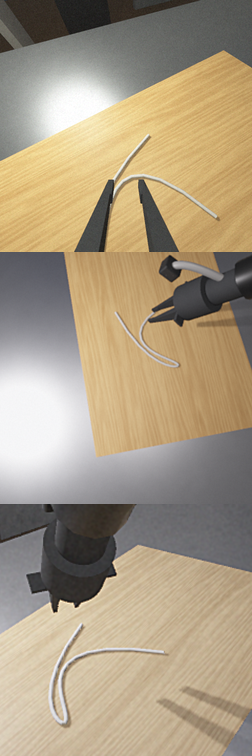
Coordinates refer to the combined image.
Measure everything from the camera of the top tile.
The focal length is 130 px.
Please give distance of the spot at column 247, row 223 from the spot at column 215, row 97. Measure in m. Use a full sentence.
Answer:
The distance from the spot at column 247, row 223 to the spot at column 215, row 97 is 0.23 meters.
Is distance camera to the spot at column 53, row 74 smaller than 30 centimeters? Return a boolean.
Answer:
False
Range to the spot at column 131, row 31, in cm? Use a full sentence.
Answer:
The depth of the spot at column 131, row 31 is 44 centimeters.
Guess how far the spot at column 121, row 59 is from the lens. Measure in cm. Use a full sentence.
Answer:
From the lens, the spot at column 121, row 59 is about 38 centimeters away.
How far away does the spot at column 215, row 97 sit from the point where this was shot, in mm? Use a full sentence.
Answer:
Seen from the camera, the spot at column 215, row 97 lies at a depth of 294 millimeters.
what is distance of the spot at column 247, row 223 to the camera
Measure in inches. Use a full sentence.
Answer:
The spot at column 247, row 223 has a depth from the camera of 8 inches.
